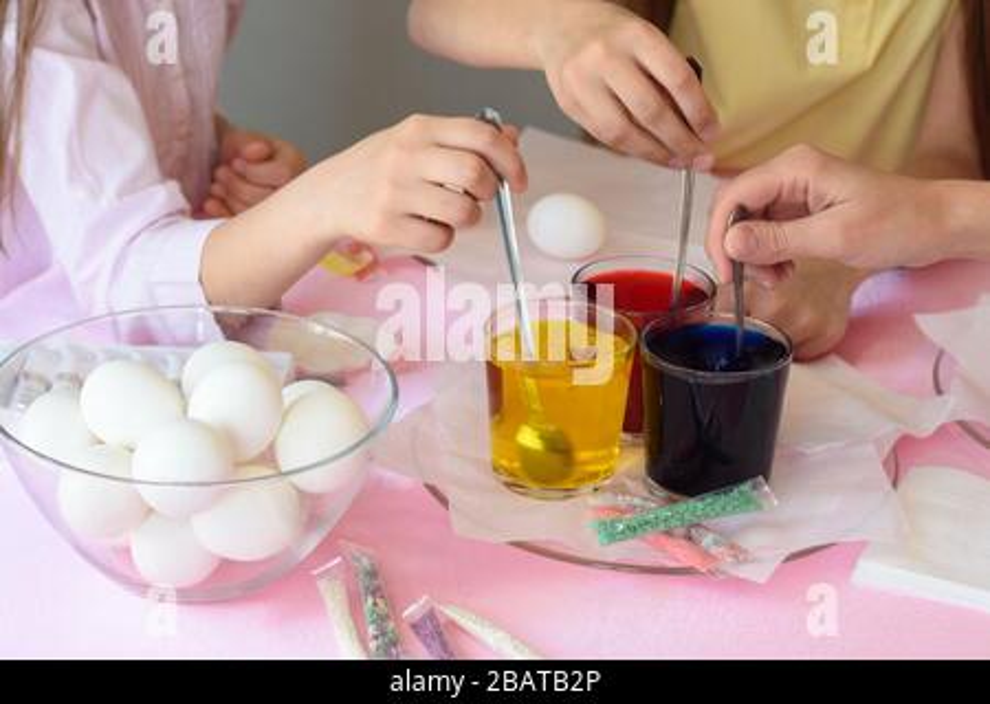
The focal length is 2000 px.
Longest side of the plastic packet of sprinkles @ (687, 513) — how long?
(A) 15.7 centimetres
(B) 8.9 centimetres
Answer:
B
which is larger the pile of white eggs or the glass of yellow dye @ (557, 397)
(A) the glass of yellow dye
(B) the pile of white eggs
Answer:
B
Determine whether the glass of yellow dye @ (557, 397) is narrower than 8.9 centimetres.
(A) No
(B) Yes
Answer:
B
What's the distance from my viewpoint to the pile of white eggs?
(A) 51.3 centimetres
(B) 91.0 centimetres
Answer:
B
Could a parallel gripper set to 6 centimetres close around the glass of blue dye @ (711, 401)?
(A) No
(B) Yes
Answer:
A
How big is the metal spoon @ (540, 430) along its longest side?
(A) 39.3 centimetres
(B) 19.5 centimetres
Answer:
B
